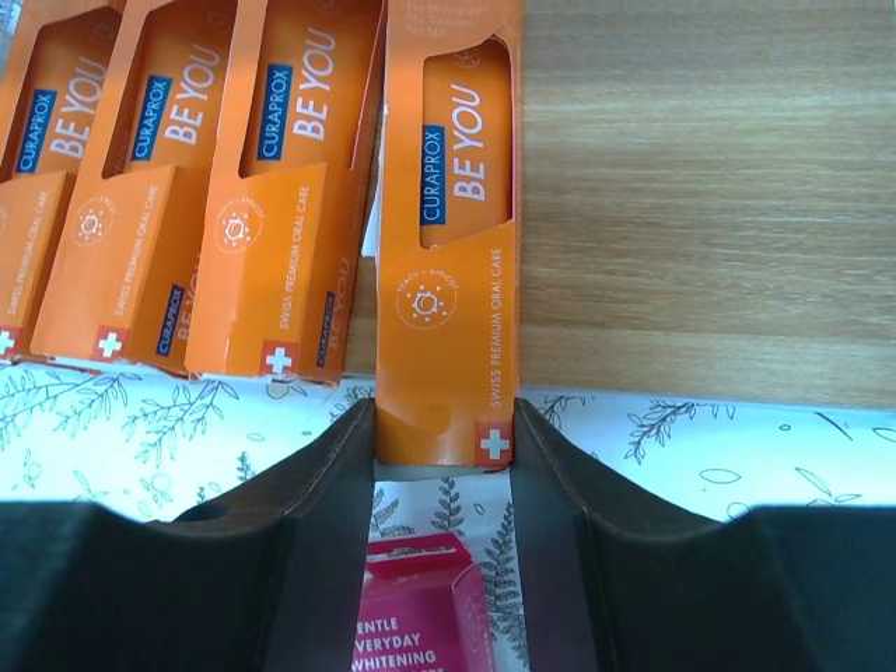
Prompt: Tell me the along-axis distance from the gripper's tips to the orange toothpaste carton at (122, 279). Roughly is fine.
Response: About 3cm, forward only.

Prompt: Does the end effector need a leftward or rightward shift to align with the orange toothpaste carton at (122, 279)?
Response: That's left.

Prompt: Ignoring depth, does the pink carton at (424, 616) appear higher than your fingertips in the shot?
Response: No.

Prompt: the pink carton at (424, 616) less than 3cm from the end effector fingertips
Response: No.

